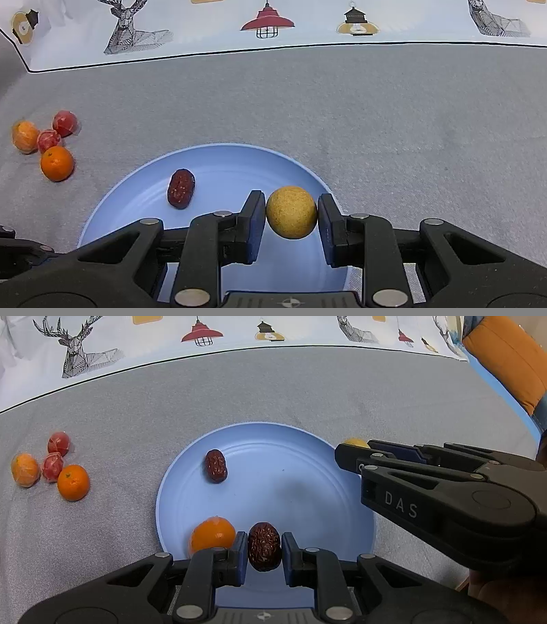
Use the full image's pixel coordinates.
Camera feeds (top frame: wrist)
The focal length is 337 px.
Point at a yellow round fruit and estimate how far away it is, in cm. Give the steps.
Location: (290, 212)
Edge pixels: (291, 185), (291, 239)
Span in the image = 239 − 185 = 54 px
Physical span ≈ 2.3 cm
Distance from the camera = focal length × physical span / span in the image = 337 × 2.3 / 54 = 14.4 cm
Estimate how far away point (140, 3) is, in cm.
53.6
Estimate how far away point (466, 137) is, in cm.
31.2
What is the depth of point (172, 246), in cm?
8.6
